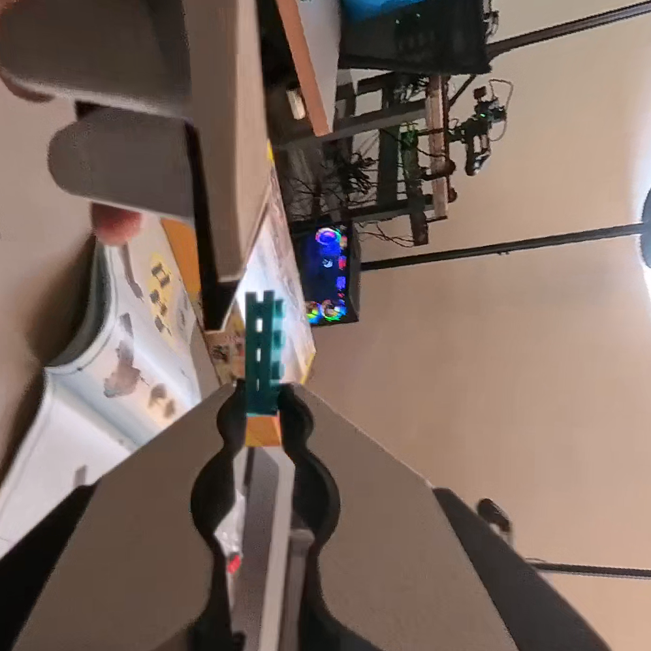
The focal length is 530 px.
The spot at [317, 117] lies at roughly 3.8 ft from the camera.
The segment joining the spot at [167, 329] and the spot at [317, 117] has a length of 2.7 ft.
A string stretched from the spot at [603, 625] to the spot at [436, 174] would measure 7.4 ft.
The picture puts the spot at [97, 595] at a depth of 0.2 ft.
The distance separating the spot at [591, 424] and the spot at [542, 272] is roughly 3.1 ft.
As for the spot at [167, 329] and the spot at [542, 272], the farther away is the spot at [542, 272].
